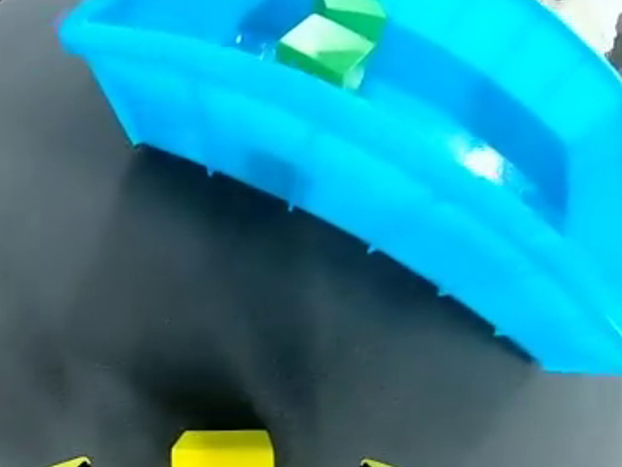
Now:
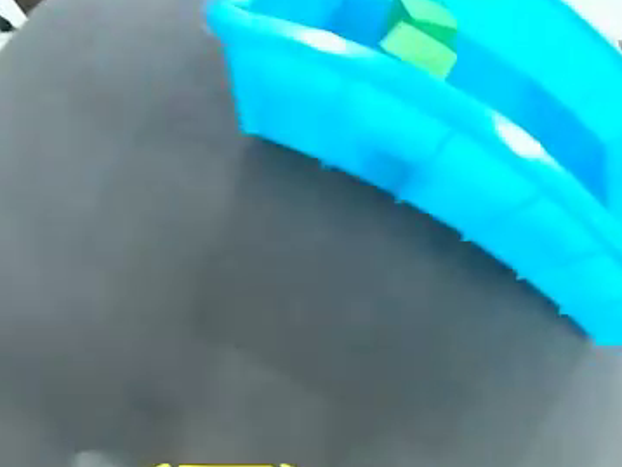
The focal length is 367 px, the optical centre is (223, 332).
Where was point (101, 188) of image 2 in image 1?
[5, 199]
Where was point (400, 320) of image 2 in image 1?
[287, 339]
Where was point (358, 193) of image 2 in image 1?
[251, 200]
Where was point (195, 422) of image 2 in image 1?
[73, 433]
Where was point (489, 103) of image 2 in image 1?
[427, 98]
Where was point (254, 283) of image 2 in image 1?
[130, 297]
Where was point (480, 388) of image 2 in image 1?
[385, 416]
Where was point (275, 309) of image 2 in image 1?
[149, 325]
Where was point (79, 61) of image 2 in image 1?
[6, 69]
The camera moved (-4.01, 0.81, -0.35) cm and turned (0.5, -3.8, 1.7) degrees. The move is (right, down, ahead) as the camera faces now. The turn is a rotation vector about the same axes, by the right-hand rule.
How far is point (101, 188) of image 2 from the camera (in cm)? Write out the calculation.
Match in image 1: (5, 199)
Lens distortion: too large to triangulate
Estimated depth ≈ 15.6 cm
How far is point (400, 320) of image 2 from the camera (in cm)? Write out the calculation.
Match in image 1: (287, 339)
Lens distortion: too large to triangulate
Estimated depth ≈ 14.0 cm
